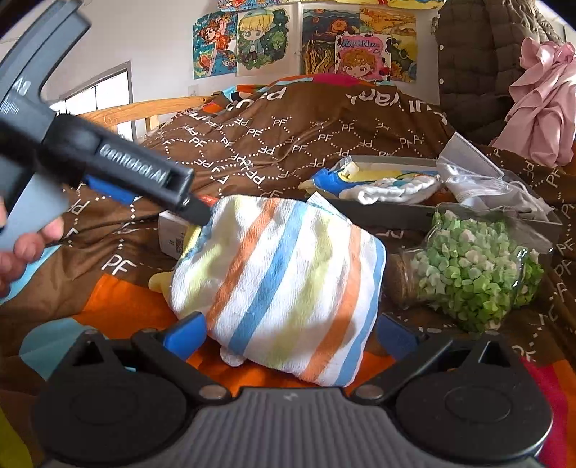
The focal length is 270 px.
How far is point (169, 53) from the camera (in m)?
1.080
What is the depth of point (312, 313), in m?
0.159
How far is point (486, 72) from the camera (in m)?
0.521
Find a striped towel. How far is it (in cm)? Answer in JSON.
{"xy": [284, 284], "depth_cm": 16.5}
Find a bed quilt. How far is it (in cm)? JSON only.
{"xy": [288, 133], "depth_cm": 61.8}
